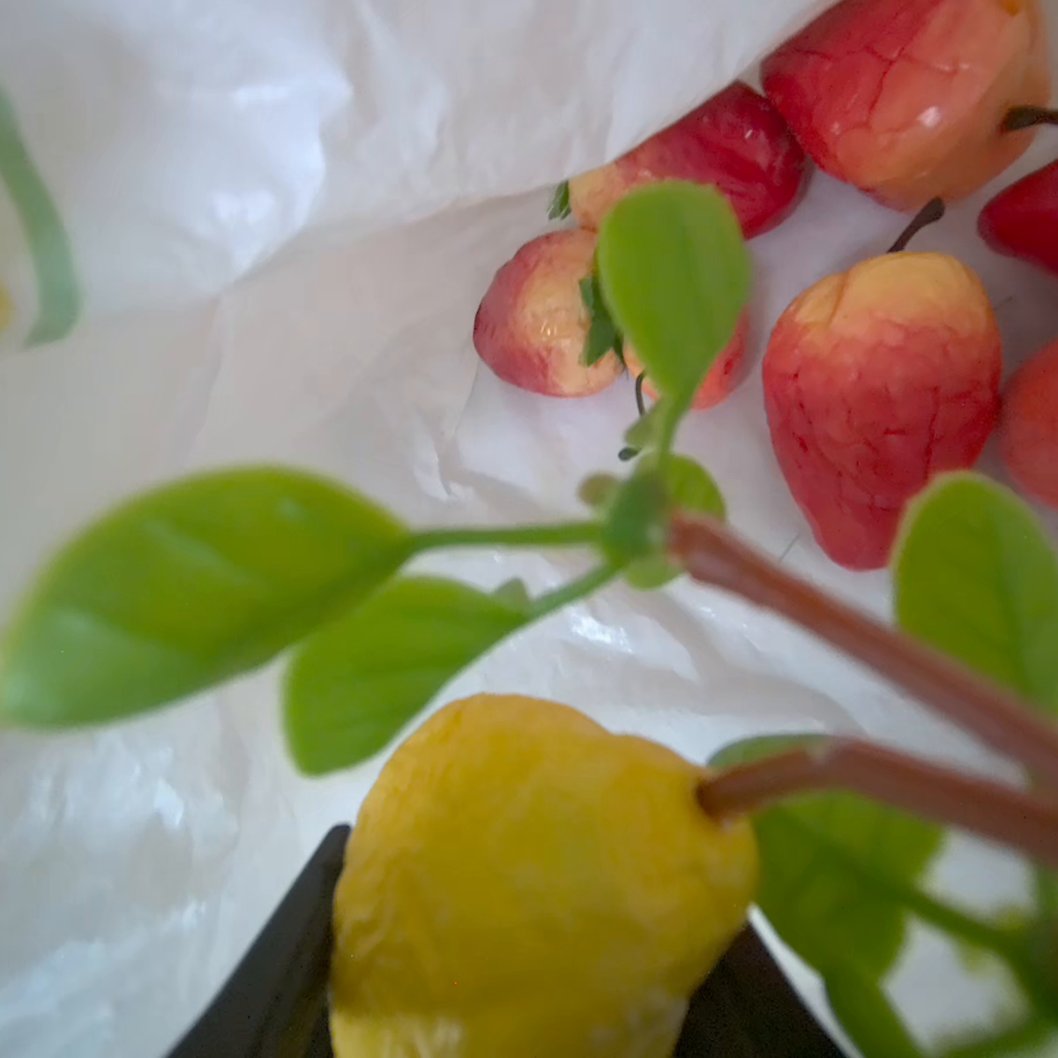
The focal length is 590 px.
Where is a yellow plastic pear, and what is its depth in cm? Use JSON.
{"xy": [543, 894], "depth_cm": 6.2}
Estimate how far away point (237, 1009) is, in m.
0.061
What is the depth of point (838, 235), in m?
0.189
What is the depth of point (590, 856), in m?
0.064
